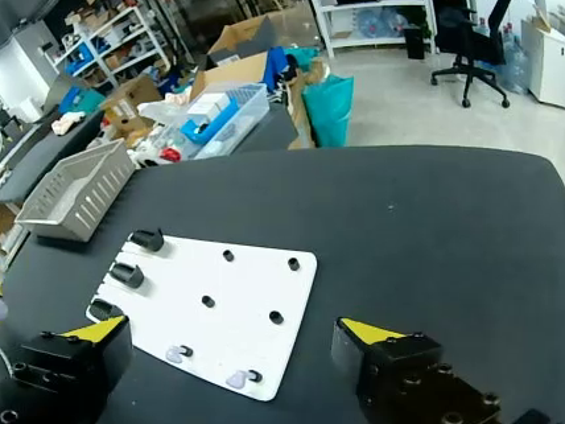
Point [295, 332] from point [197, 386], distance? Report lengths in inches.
~4.5 inches
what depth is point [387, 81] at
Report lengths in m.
~2.050 meters
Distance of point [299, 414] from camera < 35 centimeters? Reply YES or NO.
YES
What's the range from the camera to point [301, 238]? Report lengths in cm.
~32.3 centimeters
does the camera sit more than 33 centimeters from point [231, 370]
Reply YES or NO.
NO
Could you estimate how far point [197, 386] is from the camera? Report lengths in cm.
~23.1 centimeters
